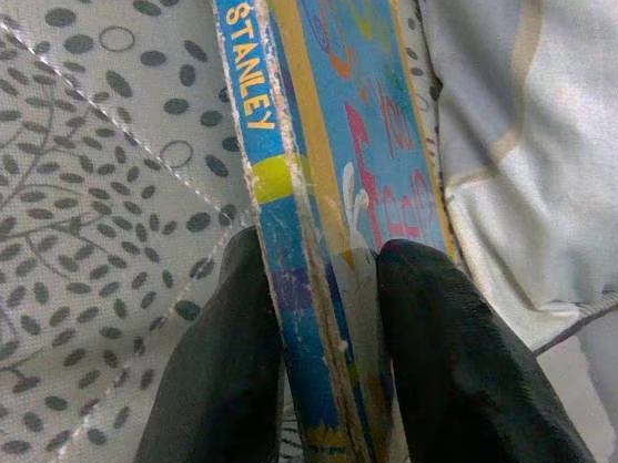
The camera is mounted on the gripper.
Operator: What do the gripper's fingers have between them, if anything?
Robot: a worn, colourful book
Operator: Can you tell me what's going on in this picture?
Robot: Two dark gripper fingers are around a worn blue book with colourful lettering, above a pale quilted fabric with a grey leafy pattern, next to some light-coloured cloth.
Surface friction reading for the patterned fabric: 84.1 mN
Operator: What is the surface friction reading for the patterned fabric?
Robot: The surface friction reading for the patterned fabric is 84.1 mN.
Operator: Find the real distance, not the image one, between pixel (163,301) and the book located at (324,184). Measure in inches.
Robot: Around 2.0 inches.
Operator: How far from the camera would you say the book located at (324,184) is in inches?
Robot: Roughly 3.2 inches.
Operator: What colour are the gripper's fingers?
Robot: black
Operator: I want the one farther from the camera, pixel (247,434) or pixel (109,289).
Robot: pixel (109,289)
